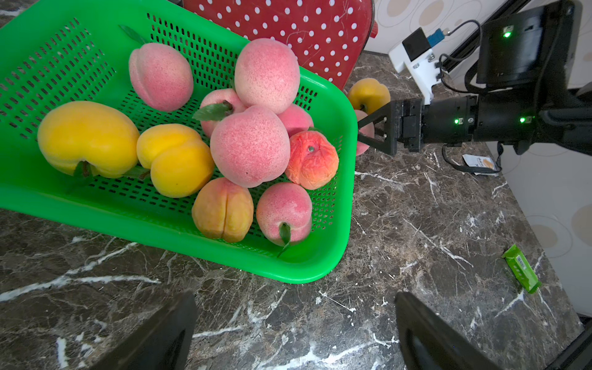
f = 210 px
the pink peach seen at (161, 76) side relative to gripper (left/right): left
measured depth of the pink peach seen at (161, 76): 10.1 inches
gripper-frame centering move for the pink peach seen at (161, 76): left 6.5 inches, up 3.3 inches
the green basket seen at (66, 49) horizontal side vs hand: left
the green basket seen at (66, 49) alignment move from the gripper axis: left 10.1 inches, up 4.3 inches
